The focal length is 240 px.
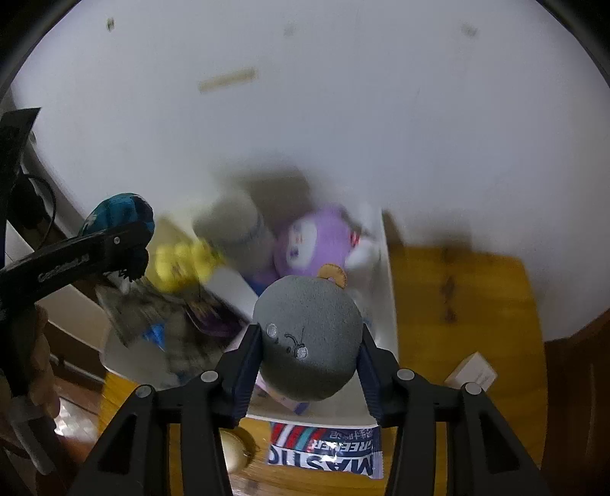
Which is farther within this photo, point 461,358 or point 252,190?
point 252,190

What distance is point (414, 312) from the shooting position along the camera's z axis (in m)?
0.259

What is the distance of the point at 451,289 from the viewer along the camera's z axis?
0.876 feet

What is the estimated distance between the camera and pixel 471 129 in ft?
0.548

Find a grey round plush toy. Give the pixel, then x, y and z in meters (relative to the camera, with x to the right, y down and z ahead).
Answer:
[309,336], at (0.001, 0.031, 0.096)

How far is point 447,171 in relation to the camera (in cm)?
21.6

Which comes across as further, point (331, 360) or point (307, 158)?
point (307, 158)

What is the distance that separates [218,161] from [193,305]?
0.176 metres

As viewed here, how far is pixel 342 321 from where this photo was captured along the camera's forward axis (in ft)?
0.325

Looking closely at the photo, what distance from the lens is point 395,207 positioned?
10.82 inches

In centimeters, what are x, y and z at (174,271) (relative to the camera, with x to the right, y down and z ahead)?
(-17.3, 1.1, 27.6)

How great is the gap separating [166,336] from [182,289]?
85mm

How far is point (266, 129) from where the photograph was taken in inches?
8.65

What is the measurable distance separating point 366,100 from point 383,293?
7.07 inches

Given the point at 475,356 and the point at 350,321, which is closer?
the point at 350,321

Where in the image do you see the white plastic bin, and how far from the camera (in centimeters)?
(389,305), 18.2 centimeters

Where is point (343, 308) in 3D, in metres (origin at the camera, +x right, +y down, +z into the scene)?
(0.016, 0.020, 0.102)

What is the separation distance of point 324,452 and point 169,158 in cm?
38.5

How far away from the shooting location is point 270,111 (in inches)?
7.93
